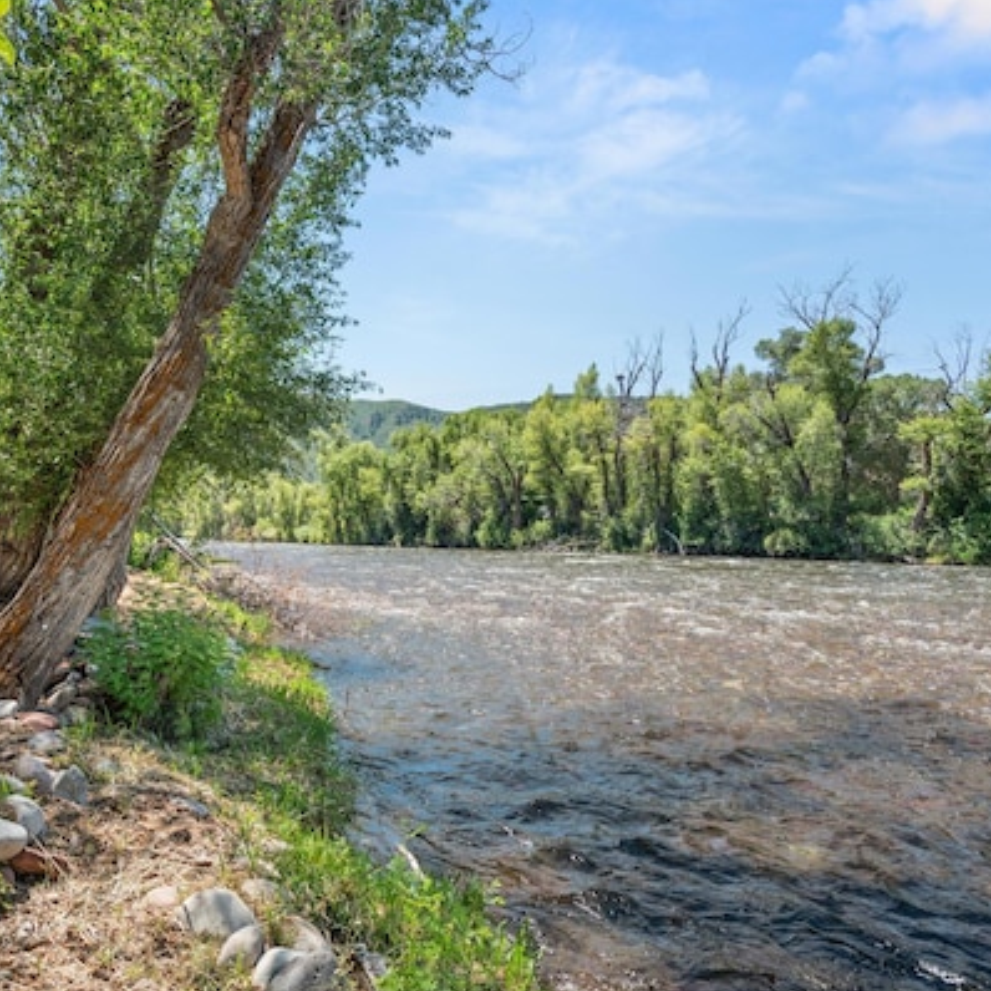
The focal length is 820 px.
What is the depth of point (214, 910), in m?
3.629
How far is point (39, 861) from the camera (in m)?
3.935
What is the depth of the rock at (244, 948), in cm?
344.7
